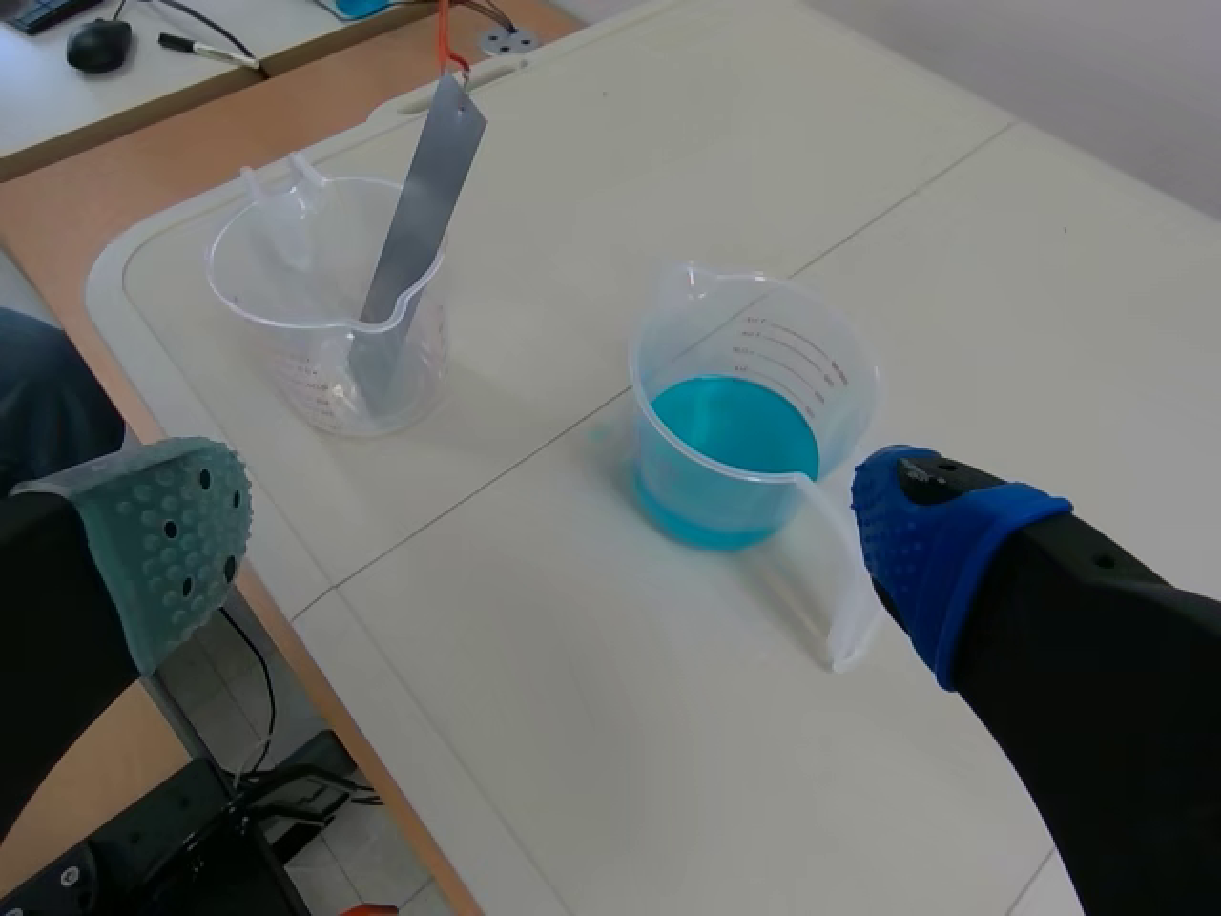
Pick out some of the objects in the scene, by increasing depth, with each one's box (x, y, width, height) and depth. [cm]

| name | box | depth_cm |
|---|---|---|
| clear plastic measuring cup | [630, 265, 248, 285] | 32.9 |
| blue liquid | [652, 376, 166, 103] | 33.4 |
| clear plastic measuring cup | [206, 155, 242, 280] | 33.8 |
| black computer mouse | [67, 19, 65, 55] | 84.0 |

